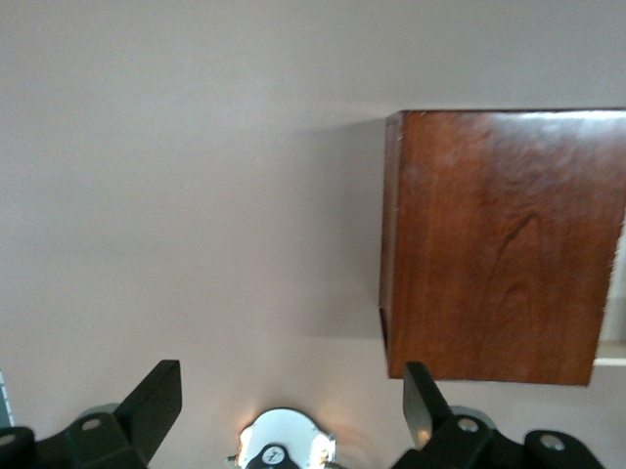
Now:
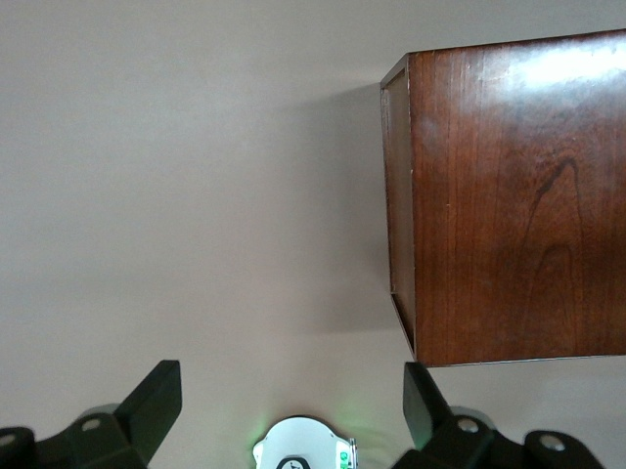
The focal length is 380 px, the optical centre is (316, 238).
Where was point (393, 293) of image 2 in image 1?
[381, 307]
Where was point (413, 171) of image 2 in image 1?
[398, 209]
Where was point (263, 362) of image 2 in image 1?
[258, 355]
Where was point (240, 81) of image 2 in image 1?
[260, 105]
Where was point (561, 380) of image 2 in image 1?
[529, 403]
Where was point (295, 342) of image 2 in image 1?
[289, 341]
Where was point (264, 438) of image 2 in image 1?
[252, 424]
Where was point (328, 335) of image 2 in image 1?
[318, 338]
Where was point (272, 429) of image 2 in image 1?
[260, 417]
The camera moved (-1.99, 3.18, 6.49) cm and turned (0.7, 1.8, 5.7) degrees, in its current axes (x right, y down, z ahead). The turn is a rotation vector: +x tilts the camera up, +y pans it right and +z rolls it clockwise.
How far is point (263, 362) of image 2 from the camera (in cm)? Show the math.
In image 1: (258, 355)
Lens distortion: small
With the camera's turn undone = (258, 355) rotated by (-0.7, -1.8, -5.7) degrees = (258, 367)
Disparity in x = 258 - 263 = -5 px, too small to triangulate
Depth: about 69.5 cm
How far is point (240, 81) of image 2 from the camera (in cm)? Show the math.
In image 1: (260, 105)
Lens distortion: small
With the camera's turn undone = (260, 105) rotated by (-0.7, -1.8, -5.7) degrees = (235, 116)
Disparity in y = 116 - 81 = 35 px
Pixels from centre = 116 - 238 = -122 px
Depth = (focal length * move down - pixels from centre * move ahead) / disparity = (380 * 3.18 - (-122) * 6.49) / 35 = (1208.4 - (-791.78)) / 35 = 2000.18 / 35 = 57.1 cm
